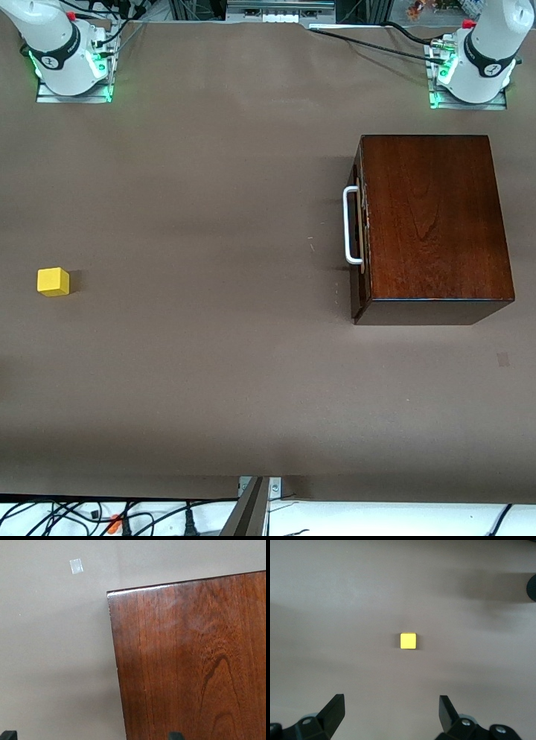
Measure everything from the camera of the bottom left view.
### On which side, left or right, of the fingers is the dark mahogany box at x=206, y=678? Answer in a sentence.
The side of the gripper that the dark mahogany box at x=206, y=678 is on is the right.

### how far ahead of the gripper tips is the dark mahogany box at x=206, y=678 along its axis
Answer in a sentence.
In the pointing direction, the distance still to close between the jaws and the dark mahogany box at x=206, y=678 is 21.4 centimetres.

